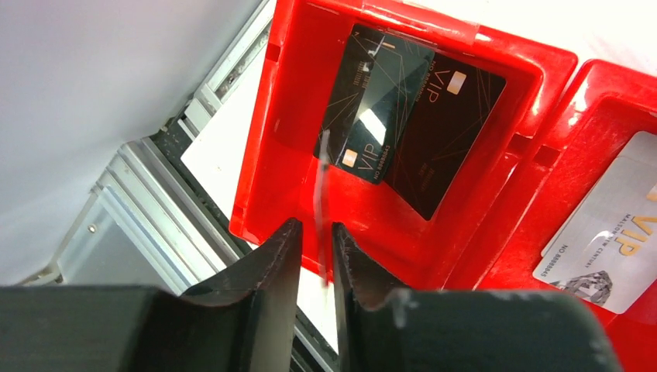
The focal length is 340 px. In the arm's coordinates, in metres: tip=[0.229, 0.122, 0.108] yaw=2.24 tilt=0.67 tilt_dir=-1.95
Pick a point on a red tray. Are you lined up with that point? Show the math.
Red tray: at (416, 246)
Going straight down, the gripper lands at: (372, 175)
Offset right in the picture ~ 0.035 m
Offset up in the picture ~ -0.049 m
Picture right, in the arm's axes = (cos(yaw), sin(yaw)) = (cos(2.24), sin(2.24)) = (-0.620, 0.784)
Picture up, in the arm's axes = (-sin(yaw), cos(yaw)) = (-0.784, -0.620)
Move = offset right * picture right + offset up * picture up = 0.035 * (-0.620, 0.784) + (-0.049) * (-0.784, -0.620) = (0.017, 0.058) m
New position = tip + move = (0.229, 0.122) + (0.017, 0.058) = (0.246, 0.180) m
Length of the move = sqrt(0.017**2 + 0.058**2) = 0.060 m
Lined up (within 0.02 m)? 0.060 >= 0.02, so no
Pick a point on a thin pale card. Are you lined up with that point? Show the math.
Thin pale card: at (598, 263)
Going straight down, the gripper lands at: (372, 175)
Offset right in the picture ~ 0.140 m
Offset up in the picture ~ -0.038 m
Picture right, in the arm's axes = (cos(yaw), sin(yaw)) = (cos(2.24), sin(2.24)) = (-0.620, 0.784)
Picture up, in the arm's axes = (-sin(yaw), cos(yaw)) = (-0.784, -0.620)
Move = offset right * picture right + offset up * picture up = 0.140 * (-0.620, 0.784) + (-0.038) * (-0.784, -0.620) = (-0.057, 0.133) m
New position = tip + move = (0.229, 0.122) + (-0.057, 0.133) = (0.172, 0.255) m
Length of the move = sqrt((-0.057)**2 + 0.133**2) = 0.145 m
Lined up (within 0.02 m)? 0.145 >= 0.02, so no
